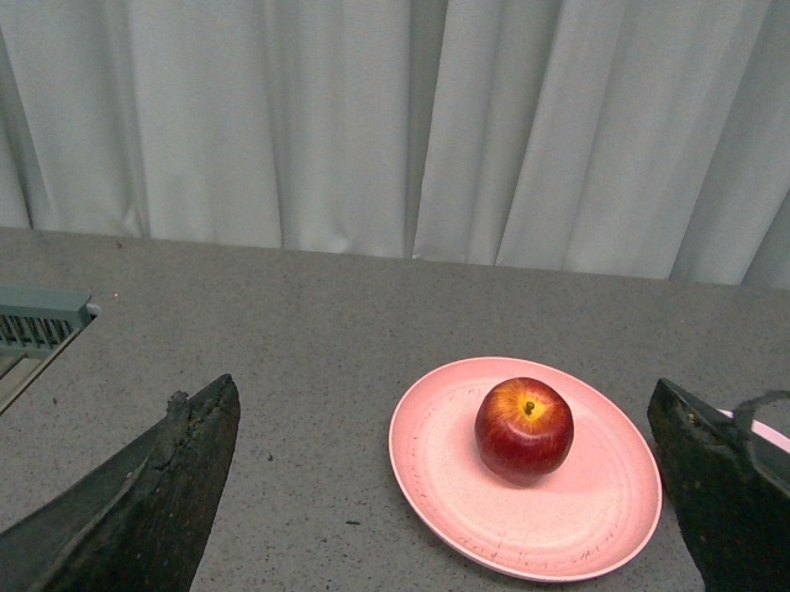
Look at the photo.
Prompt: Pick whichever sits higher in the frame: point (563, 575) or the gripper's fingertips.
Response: The gripper's fingertips.

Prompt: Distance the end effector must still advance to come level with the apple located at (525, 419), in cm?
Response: 20.7cm.

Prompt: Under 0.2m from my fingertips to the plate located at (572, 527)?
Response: Nope.

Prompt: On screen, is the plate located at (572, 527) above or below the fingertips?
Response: Below.

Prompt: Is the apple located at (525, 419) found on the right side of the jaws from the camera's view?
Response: Yep.

